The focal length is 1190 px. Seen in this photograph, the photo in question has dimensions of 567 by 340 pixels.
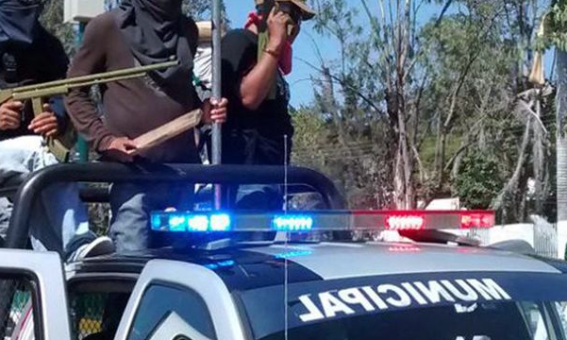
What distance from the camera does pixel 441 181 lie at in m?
4.79

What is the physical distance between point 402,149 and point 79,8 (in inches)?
102

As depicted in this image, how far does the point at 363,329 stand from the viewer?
2851 millimetres

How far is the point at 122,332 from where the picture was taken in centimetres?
320

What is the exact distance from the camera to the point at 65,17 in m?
6.43

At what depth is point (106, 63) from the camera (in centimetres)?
504

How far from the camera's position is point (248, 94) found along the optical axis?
16.8ft

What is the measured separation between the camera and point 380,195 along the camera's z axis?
13.3 feet

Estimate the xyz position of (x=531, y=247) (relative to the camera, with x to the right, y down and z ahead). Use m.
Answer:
(0.80, 0.25, 3.90)

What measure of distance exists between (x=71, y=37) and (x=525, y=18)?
7010 millimetres

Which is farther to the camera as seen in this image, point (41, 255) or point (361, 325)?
point (41, 255)

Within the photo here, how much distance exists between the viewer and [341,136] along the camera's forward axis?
4375mm

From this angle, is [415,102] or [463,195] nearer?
[415,102]

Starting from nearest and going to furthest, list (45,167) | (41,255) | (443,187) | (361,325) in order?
(361,325) < (41,255) < (45,167) < (443,187)

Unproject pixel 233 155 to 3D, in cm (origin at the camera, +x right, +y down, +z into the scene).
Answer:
(-22, -7, 531)

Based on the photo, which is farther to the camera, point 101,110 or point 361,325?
point 101,110

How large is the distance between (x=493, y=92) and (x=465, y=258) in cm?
495

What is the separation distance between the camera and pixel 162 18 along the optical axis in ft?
16.4

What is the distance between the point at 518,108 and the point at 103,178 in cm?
446

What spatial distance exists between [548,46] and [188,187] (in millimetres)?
4542

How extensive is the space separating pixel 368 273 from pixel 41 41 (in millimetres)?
2856

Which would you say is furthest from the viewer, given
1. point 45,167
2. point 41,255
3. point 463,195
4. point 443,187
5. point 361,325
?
point 463,195

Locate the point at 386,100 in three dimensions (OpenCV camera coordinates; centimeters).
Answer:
(37, -25, 438)
